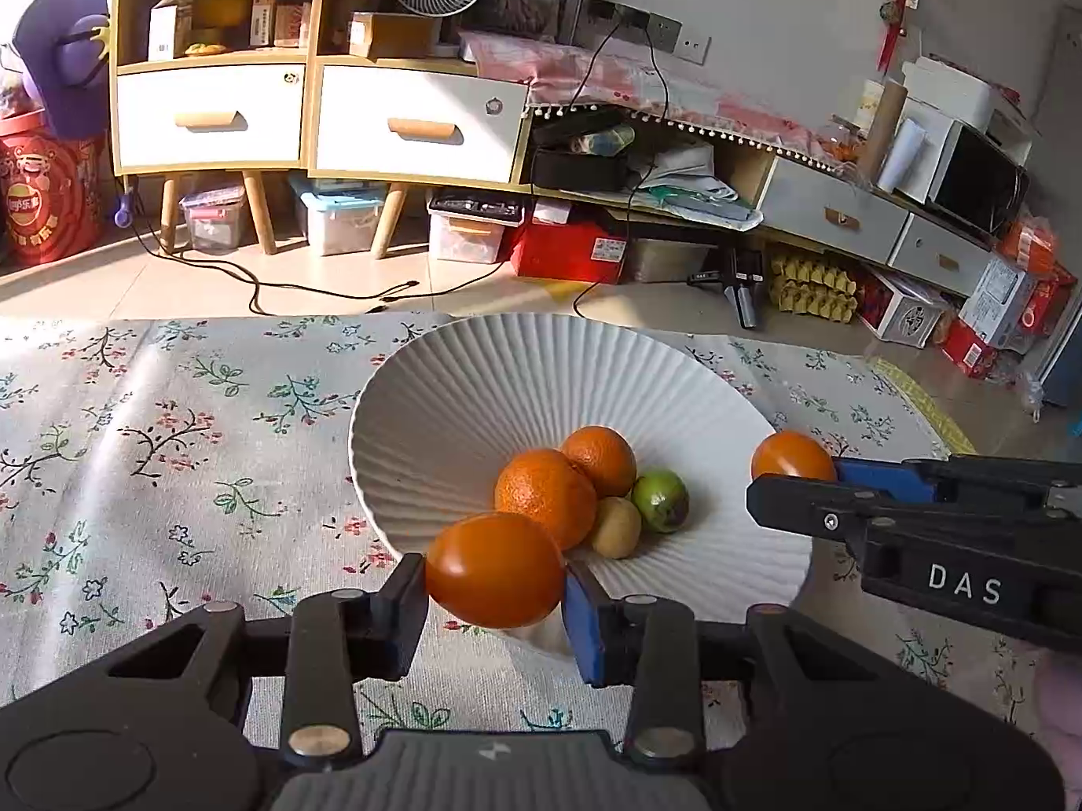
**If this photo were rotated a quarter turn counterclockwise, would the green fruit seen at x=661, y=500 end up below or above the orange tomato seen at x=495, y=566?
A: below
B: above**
B: above

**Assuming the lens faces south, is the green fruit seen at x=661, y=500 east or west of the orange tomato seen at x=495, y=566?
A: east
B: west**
B: west

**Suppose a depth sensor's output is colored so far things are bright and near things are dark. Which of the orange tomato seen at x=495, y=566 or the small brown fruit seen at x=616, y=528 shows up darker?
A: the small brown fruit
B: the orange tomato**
B: the orange tomato

